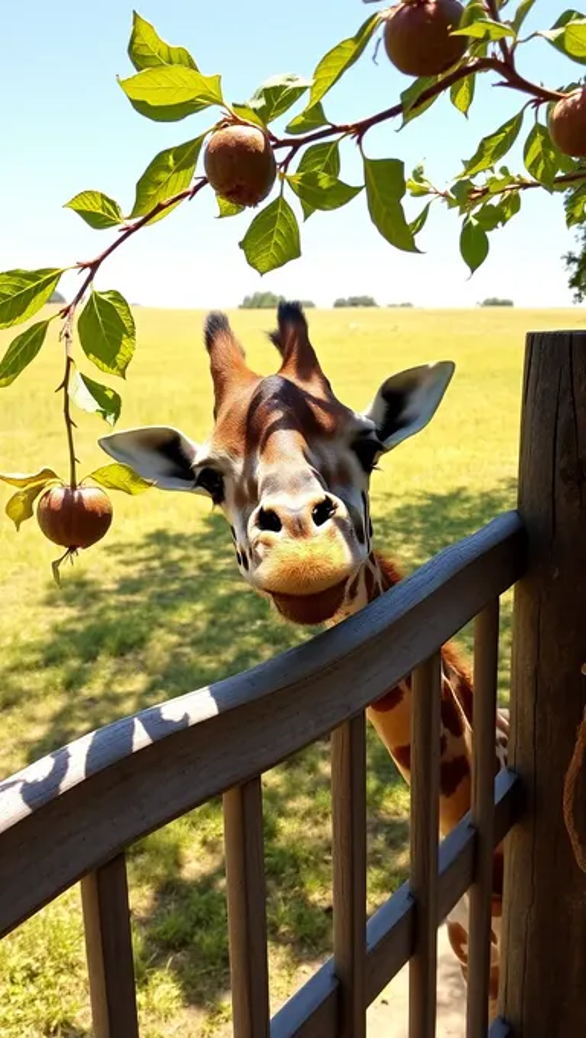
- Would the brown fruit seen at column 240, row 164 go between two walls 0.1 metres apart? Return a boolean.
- True
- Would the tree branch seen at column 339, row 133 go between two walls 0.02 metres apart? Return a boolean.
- True
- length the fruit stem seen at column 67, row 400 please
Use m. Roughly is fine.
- About 0.2 metres.
